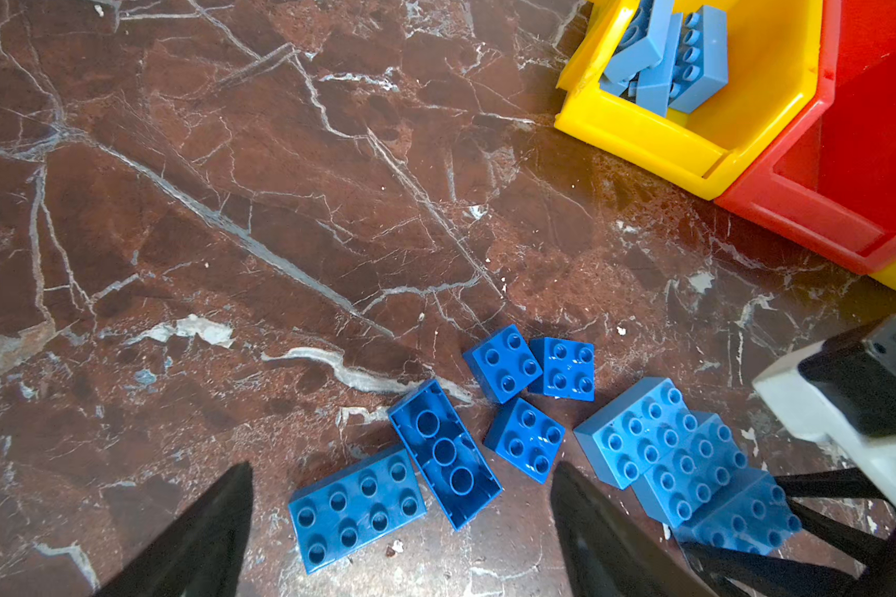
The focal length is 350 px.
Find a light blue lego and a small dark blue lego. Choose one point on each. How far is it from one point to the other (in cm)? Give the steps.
Light blue lego: pixel (648, 422), depth ≈ 20.9 cm
Small dark blue lego: pixel (425, 420), depth ≈ 19.2 cm
Difference in the image plane ≈ 13.4 cm
Depth difference = 20.9 − 19.2 = 1.7 cm
Total distance = √(difference in the image plane² + depth difference²) = √(13.4² + 1.7²) = 13.5 cm
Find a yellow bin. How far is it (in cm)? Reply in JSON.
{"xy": [700, 148], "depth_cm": 22.5}
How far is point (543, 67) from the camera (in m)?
0.275
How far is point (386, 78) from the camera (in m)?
0.254
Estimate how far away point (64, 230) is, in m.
0.203
